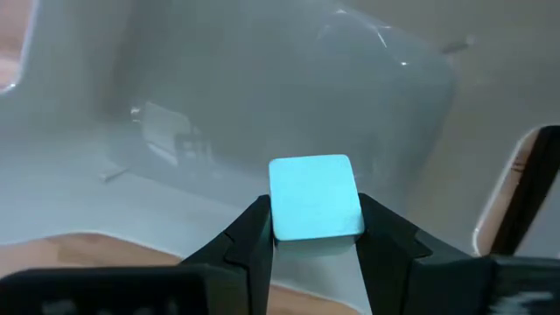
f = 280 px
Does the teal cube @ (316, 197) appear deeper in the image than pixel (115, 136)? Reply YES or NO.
NO
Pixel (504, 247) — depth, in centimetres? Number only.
17.4
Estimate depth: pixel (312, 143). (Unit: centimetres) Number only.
16.6
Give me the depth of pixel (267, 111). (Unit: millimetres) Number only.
161
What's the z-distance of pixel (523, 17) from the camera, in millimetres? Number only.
116
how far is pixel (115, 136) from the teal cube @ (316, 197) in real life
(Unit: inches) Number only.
5.0
